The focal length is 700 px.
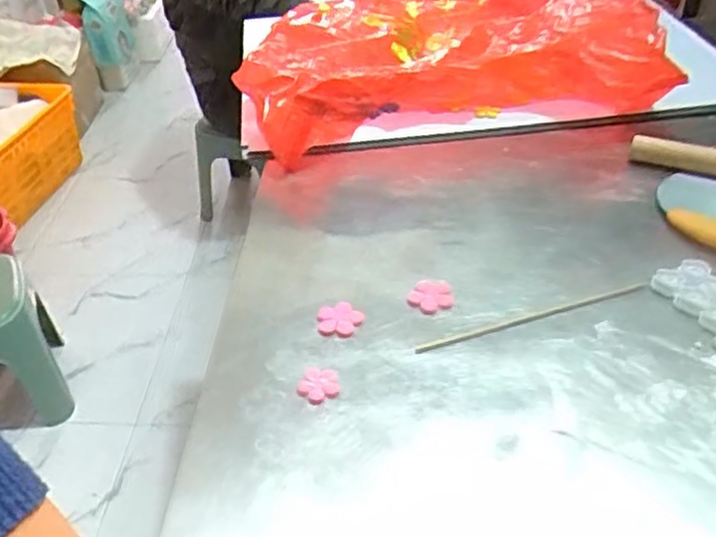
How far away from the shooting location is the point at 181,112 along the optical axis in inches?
108.66

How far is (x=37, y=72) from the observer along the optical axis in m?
2.33

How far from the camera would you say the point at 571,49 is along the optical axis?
78.0 cm

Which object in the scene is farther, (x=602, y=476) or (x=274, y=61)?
(x=274, y=61)

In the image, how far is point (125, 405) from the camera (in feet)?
5.10

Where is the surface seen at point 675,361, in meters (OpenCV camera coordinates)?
(0.216, 0.063, 0.492)

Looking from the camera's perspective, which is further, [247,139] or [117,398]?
[117,398]

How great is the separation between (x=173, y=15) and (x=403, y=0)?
100.7 centimetres

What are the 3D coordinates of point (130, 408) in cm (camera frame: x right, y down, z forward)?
(-51.0, 31.4, 154.4)

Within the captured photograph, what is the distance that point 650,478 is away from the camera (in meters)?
0.42

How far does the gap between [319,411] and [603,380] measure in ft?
0.62

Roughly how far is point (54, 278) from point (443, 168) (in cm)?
150.1

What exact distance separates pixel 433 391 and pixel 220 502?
0.16 meters

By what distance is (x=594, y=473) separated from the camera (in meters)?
0.42

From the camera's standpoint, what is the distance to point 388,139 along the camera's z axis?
760mm

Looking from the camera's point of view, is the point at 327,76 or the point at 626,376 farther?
the point at 327,76

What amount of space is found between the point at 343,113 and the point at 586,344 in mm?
410

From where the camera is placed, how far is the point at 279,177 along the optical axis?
2.361ft

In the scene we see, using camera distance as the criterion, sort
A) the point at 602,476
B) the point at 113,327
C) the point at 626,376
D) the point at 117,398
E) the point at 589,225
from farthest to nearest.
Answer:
the point at 113,327
the point at 117,398
the point at 589,225
the point at 626,376
the point at 602,476

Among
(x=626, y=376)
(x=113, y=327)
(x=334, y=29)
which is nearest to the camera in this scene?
(x=626, y=376)

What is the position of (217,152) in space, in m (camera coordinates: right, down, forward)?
(-0.421, -0.346, 2.072)

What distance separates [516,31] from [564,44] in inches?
3.06

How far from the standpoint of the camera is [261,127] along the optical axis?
734mm
